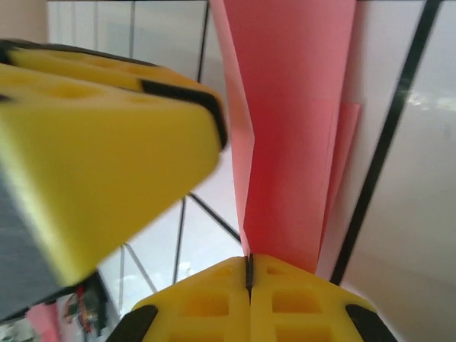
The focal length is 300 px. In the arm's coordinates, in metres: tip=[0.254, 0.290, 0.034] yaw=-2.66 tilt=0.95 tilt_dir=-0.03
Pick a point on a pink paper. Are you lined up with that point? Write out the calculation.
Pink paper: pixel (287, 25)
Going straight down, the gripper lands at: (292, 258)
Offset right in the picture ≈ 0.002 m
Offset up in the picture ≈ 0.078 m
Picture right, in the arm's axes = (cos(yaw), sin(yaw)) = (cos(-2.66), sin(-2.66)) = (-0.886, -0.463)
Picture up, in the arm's axes = (-sin(yaw), cos(yaw)) = (0.463, -0.886)
Move = offset right × picture right + offset up × picture up = 0.002 × (-0.886, -0.463) + 0.078 × (0.463, -0.886) = (0.034, -0.070) m
New position = tip + move = (0.254, 0.290) + (0.034, -0.070) = (0.288, 0.220) m
Length of the move = √(0.034² + (-0.070)²) = 0.078 m
Lined up (within 0.02 m)? 0.078 ≥ 0.02, so no
